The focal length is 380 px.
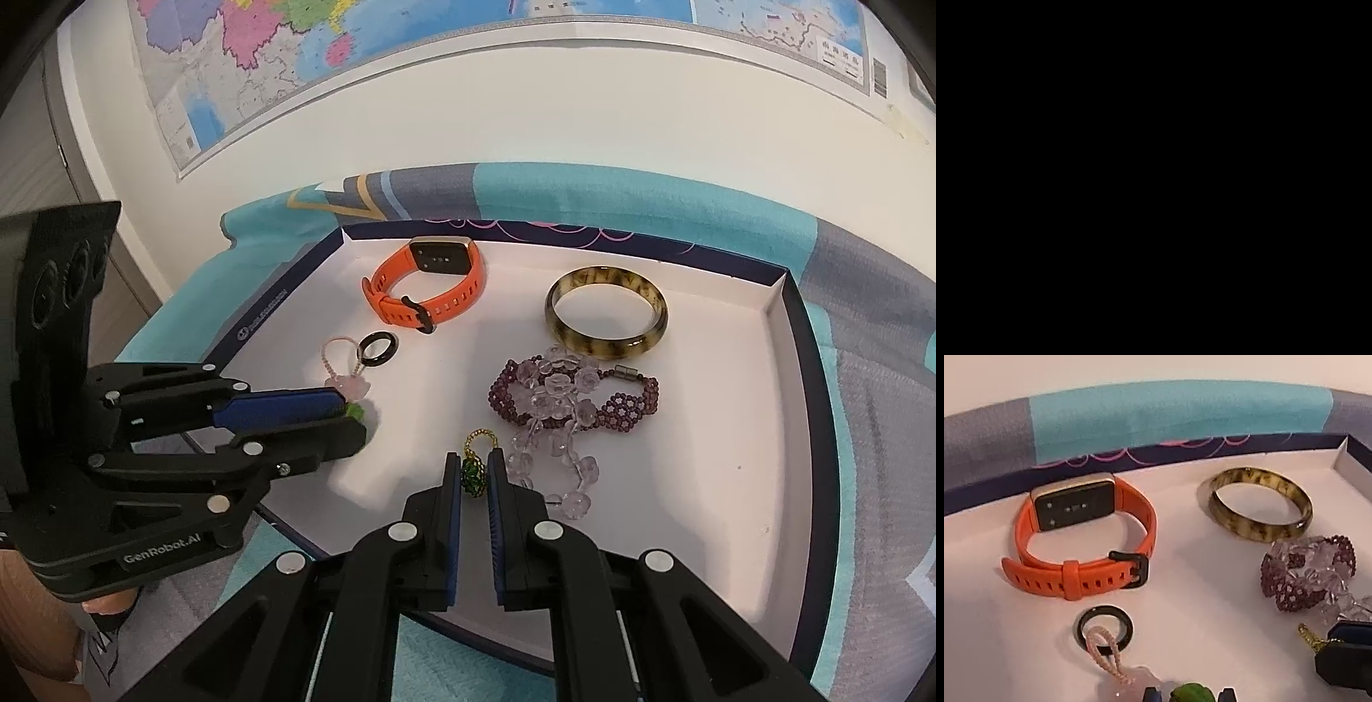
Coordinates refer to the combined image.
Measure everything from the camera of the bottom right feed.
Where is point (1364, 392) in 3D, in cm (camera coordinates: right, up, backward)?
(20.8, 15.3, -33.6)

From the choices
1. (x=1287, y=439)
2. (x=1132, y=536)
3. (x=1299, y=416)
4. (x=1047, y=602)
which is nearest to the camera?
(x=1047, y=602)

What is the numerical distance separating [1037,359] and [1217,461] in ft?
0.447

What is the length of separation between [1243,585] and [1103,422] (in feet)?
0.483

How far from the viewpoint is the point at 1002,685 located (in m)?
0.123

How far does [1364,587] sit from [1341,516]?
0.060m

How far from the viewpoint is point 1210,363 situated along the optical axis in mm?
271

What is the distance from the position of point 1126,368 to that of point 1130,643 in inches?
7.67

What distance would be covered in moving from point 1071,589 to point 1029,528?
4.5 centimetres

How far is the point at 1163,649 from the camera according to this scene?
0.140 m

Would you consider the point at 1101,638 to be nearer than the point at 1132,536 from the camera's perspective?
Yes

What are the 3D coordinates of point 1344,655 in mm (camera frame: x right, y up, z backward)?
(68, -45, -120)

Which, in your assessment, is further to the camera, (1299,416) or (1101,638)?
(1299,416)

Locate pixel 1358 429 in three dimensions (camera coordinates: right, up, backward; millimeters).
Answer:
(196, 109, -334)

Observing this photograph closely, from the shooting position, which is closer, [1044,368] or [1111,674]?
[1111,674]

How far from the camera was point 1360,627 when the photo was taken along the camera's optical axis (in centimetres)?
12.8

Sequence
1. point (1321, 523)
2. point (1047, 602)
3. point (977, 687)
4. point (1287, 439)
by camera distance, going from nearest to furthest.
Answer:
point (977, 687) < point (1047, 602) < point (1321, 523) < point (1287, 439)

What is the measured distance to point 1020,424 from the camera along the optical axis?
0.225 meters

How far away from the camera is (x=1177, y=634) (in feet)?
0.476

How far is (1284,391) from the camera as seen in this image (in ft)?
0.955

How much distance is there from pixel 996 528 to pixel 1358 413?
32.9 cm

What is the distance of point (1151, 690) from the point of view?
0.111m

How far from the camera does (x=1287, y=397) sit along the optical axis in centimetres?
29.1
